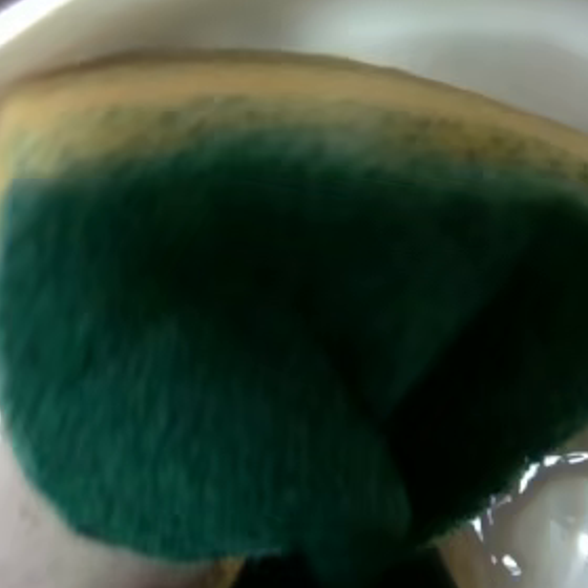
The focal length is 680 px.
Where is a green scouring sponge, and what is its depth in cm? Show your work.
Position in the image: (337, 284)
Endpoints: (293, 552), (398, 72)
Apparent size = sqrt((398 - 293)^2 + (552 - 72)^2) = 491 px
Actual size ≈ 5.9 cm
Depth = focal length * actual size / apparent size = 680 * 5.9 / 491 = 8.2 cm
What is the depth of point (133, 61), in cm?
7.9
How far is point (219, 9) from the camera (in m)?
0.08
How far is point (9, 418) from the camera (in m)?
0.08
